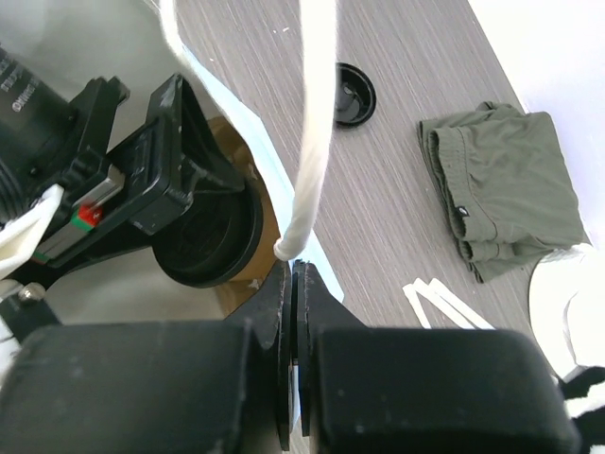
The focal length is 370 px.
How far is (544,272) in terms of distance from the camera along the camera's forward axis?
1.783 feet

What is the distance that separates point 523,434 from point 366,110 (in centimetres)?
49.9

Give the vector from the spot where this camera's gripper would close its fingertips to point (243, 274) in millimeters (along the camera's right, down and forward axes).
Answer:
(-39, 15, 107)

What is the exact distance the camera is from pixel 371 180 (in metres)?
0.494

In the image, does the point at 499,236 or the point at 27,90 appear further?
the point at 499,236

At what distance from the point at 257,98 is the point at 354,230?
0.675 feet

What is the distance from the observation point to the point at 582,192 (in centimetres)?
59.5

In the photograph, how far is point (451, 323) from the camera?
482 mm

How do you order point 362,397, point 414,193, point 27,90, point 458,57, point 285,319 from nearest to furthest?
point 362,397 < point 285,319 < point 27,90 < point 414,193 < point 458,57

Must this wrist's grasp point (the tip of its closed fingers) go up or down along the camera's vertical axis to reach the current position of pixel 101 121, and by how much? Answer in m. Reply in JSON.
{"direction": "up", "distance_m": 0.063}

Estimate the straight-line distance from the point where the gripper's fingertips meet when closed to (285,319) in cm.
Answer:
6.1

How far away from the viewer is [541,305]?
20.88 inches

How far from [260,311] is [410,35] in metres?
0.612

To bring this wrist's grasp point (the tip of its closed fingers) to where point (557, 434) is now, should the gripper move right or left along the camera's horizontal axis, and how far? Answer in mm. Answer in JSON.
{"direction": "right", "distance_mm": 23}

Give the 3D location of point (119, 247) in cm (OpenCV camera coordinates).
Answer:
(-11.6, 1.3, 23.1)

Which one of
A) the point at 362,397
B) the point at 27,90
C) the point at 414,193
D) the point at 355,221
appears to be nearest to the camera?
the point at 362,397

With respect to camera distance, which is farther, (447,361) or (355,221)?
(355,221)

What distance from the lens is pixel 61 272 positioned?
7.28 inches

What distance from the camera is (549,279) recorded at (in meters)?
0.538

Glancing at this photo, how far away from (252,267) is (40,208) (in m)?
0.145

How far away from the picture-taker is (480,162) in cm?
53.0

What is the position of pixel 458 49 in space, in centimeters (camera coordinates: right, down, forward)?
(25.5, -29.3, 60.7)

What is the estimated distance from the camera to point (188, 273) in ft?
0.807

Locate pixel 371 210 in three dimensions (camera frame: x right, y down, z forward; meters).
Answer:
(0.087, -0.021, 0.483)

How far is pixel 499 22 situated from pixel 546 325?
496mm

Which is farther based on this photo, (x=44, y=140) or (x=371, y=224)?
(x=371, y=224)

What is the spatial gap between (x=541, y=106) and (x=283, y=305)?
68.2 centimetres
